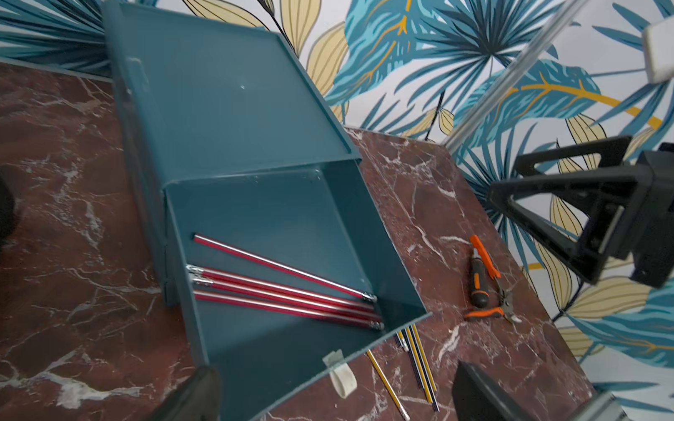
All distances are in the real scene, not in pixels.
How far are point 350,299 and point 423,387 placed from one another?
252mm

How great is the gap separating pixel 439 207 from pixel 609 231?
588 mm

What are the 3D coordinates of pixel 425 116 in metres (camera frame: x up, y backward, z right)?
(0.267, -0.858, 0.270)

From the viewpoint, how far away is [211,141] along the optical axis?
8.77 inches

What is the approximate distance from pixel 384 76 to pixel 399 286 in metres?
0.572

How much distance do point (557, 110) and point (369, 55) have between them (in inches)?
19.99

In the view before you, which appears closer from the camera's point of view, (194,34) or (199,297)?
(199,297)

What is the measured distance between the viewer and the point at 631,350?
23.40 inches

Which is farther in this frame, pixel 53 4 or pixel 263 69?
pixel 53 4

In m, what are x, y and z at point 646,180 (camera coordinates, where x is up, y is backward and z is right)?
(0.014, -0.141, 0.156)

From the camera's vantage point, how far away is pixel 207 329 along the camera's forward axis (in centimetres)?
21.2

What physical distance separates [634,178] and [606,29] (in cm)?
77.3

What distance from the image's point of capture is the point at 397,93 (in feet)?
2.479

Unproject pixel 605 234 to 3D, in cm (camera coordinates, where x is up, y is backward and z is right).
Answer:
(-1.3, -15.9, 15.3)

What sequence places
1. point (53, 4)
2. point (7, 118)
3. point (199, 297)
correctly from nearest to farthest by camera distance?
1. point (199, 297)
2. point (7, 118)
3. point (53, 4)

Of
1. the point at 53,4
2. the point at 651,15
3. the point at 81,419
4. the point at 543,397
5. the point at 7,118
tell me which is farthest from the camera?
the point at 651,15

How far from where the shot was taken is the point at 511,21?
2.268 feet

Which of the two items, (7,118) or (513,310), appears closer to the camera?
(7,118)

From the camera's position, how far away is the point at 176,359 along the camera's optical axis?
0.316 metres

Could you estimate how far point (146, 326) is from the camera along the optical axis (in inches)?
12.64

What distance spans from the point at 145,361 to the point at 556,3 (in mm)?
1047

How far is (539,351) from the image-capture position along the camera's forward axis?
59.9cm

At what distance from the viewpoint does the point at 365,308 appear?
0.948 ft
